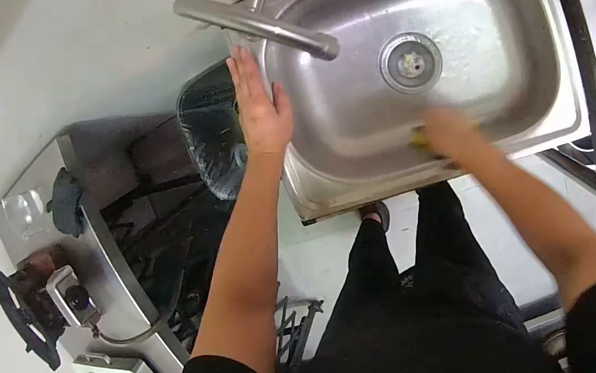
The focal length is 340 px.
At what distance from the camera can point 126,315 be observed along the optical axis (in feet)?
2.467

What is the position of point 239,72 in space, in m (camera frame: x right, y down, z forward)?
(-0.089, -0.160, 0.464)

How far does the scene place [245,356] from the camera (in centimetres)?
30.6

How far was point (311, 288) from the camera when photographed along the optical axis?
157.4 cm

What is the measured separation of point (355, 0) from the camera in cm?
50.2

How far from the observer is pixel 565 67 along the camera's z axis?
0.353 meters

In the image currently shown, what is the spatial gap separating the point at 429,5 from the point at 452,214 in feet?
1.762

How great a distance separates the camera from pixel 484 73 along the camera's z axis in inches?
19.99

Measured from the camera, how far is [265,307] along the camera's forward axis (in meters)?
0.352

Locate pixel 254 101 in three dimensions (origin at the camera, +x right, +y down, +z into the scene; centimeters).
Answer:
(-6.2, -11.5, 45.5)

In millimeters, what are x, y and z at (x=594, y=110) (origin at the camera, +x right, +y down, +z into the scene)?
(446, -123, 363)

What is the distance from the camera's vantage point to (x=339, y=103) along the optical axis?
1.913 feet

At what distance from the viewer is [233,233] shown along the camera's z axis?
0.392 metres
